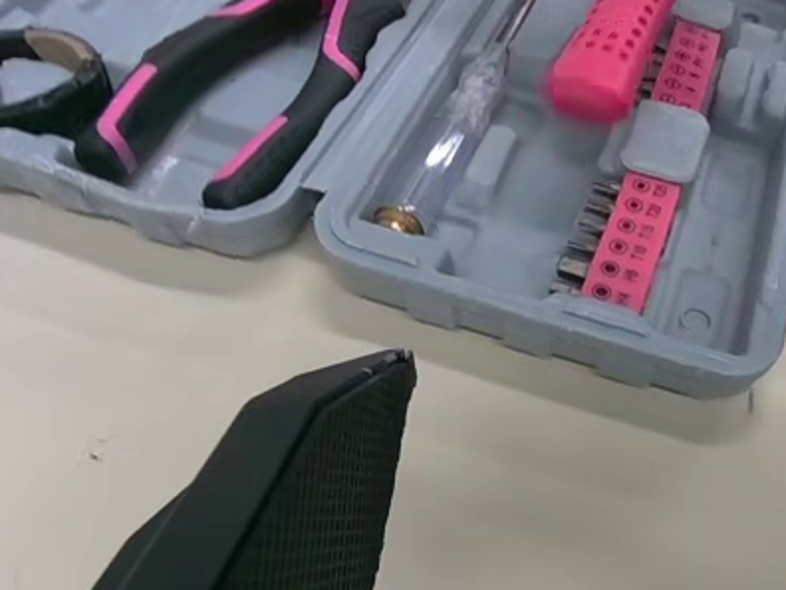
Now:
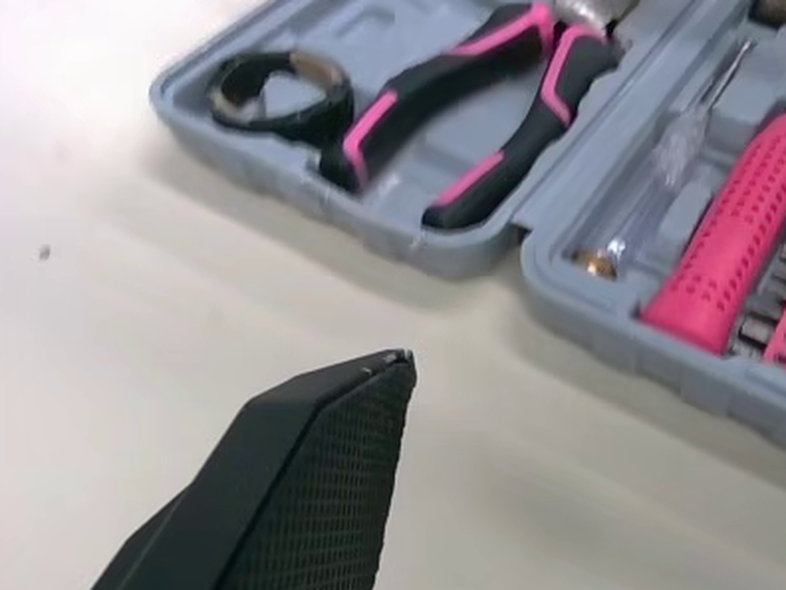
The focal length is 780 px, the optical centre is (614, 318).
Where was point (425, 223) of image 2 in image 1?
[206, 201]
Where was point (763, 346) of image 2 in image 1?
[581, 281]
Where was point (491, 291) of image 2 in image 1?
[292, 264]
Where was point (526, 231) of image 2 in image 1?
[320, 196]
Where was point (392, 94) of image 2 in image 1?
[150, 66]
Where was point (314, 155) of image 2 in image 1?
[66, 143]
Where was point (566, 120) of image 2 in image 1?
[355, 75]
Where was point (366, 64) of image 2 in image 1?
[119, 37]
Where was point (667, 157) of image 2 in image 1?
[466, 103]
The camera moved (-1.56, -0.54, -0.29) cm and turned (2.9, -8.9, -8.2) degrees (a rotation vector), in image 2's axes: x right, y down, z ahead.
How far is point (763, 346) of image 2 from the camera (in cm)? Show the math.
In image 1: (581, 281)
Lens distortion: small
Without the rotation = (581, 281) rotated by (-2.9, 8.9, 8.2) degrees = (705, 325)
Shift in x = 705 - 763 = -58 px
Pixels from centre = 705 - 614 = 91 px
Depth = (focal length * move right - pixels from centre * move ahead) / shift = (780 * (-1.56) - 91 * (-0.29)) / (-58) = (-1216.8 - (-26.39)) / (-58) = -1190.41 / (-58) = 20.5 cm
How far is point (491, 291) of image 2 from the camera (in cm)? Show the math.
In image 1: (292, 264)
Lens distortion: small
Without the rotation = (292, 264) rotated by (-2.9, 8.9, 8.2) degrees = (434, 271)
Shift in x = 434 - 491 = -57 px
Pixels from centre = 434 - 614 = -180 px
Depth = (focal length * move right - pixels from centre * move ahead) / shift = (780 * (-1.56) - (-180) * (-0.29)) / (-57) = (-1216.8 - 52.2) / (-57) = -1269 / (-57) = 22.3 cm
